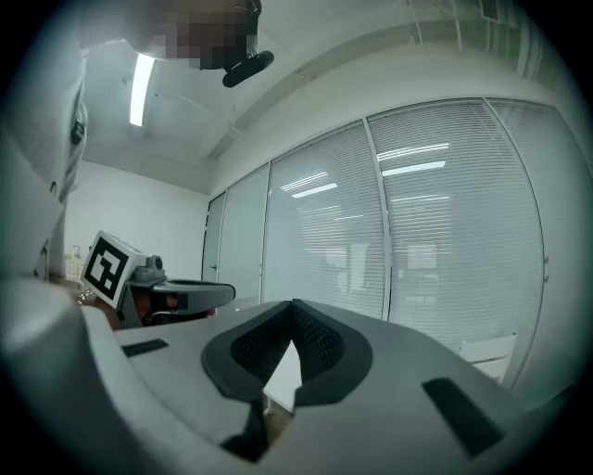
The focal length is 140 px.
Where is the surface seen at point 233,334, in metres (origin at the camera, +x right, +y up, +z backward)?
(-0.034, -0.052, -0.061)

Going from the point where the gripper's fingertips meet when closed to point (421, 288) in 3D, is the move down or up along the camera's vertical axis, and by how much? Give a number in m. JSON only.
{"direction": "down", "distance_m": 0.231}

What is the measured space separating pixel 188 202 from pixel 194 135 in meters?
1.44

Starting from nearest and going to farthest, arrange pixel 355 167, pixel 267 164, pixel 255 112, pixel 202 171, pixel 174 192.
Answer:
pixel 355 167
pixel 267 164
pixel 255 112
pixel 174 192
pixel 202 171

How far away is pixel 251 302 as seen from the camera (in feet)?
4.43

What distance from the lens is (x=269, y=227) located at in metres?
1.36

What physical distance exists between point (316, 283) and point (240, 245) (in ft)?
3.53

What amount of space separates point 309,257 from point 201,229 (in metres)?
2.66

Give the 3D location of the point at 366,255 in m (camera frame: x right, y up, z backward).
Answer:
(0.426, -0.126, -0.803)

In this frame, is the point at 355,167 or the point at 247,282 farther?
the point at 247,282

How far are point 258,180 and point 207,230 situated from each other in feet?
5.91

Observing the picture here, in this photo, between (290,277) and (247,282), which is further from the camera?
(247,282)

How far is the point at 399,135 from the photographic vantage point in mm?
715

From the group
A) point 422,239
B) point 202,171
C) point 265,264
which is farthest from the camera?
point 202,171

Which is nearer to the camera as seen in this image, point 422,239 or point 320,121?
point 422,239

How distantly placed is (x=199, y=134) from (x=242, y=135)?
1063 millimetres

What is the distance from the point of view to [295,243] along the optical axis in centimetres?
114.3

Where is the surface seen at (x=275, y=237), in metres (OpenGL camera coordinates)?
(-0.198, -0.028, -1.287)

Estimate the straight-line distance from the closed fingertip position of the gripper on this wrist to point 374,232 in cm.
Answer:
83.6

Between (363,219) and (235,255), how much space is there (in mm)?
1491

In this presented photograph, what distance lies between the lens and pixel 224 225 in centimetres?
199.9

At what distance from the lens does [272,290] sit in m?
1.21

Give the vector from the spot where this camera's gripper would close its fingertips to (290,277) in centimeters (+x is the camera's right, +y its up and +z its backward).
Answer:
(-4.7, -29.9, -101.3)

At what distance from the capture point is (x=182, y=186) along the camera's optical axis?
8.136ft

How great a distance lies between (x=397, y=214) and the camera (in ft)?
2.33

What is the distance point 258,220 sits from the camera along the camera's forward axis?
1.47m

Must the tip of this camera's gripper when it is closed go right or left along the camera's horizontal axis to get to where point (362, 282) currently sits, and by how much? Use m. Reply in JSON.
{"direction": "right", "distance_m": 0.410}
